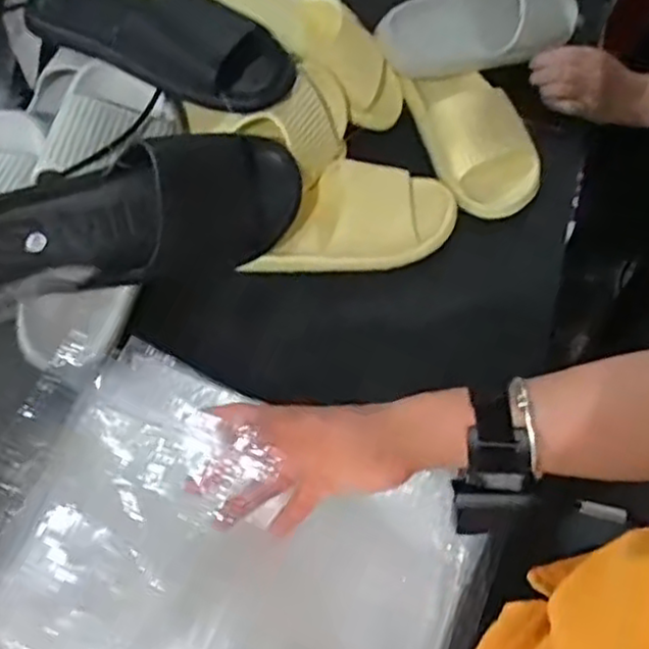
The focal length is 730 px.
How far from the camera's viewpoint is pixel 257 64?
2.162 ft

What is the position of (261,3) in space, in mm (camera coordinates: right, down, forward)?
(-67, -347, 774)

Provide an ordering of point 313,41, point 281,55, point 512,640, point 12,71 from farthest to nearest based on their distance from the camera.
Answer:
point 12,71 > point 313,41 > point 281,55 > point 512,640

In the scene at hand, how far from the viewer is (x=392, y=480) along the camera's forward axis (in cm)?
44.6

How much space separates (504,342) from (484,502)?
0.910 ft

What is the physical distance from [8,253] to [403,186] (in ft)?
1.18

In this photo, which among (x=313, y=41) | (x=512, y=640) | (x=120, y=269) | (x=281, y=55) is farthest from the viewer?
(x=313, y=41)

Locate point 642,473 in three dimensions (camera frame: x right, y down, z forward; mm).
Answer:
(176, 82, 399)

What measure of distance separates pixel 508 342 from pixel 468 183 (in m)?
0.17

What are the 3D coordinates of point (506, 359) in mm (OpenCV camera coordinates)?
(175, 33, 692)

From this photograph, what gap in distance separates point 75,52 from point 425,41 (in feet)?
1.21

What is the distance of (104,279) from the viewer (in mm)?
603

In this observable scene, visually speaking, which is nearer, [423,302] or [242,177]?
[242,177]

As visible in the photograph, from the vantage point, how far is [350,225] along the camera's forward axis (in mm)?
703

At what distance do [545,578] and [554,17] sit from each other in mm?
670

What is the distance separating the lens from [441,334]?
695 millimetres

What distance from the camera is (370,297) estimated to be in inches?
27.36

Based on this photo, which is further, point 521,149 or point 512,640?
point 521,149

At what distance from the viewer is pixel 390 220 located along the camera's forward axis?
0.70 meters

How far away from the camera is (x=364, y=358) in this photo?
0.69 m

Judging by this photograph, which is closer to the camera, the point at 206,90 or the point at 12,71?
the point at 206,90

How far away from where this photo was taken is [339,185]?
70.1cm

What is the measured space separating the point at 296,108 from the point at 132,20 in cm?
16.2
